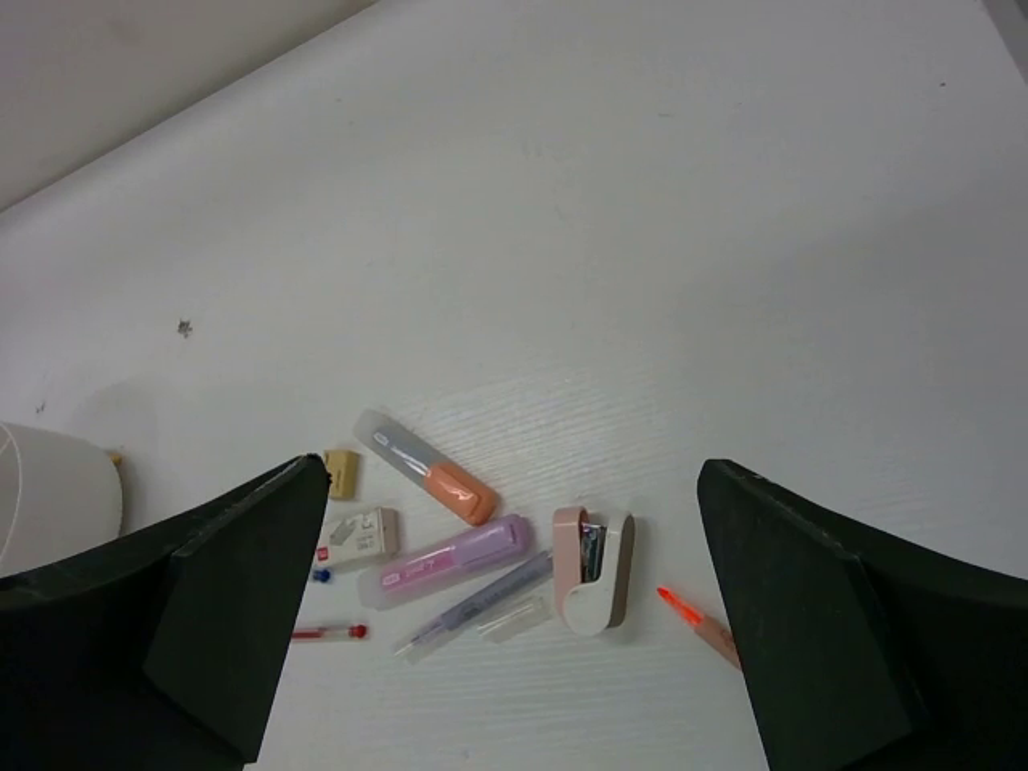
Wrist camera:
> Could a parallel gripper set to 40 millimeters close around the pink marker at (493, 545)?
yes
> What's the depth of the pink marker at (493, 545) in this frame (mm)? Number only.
362
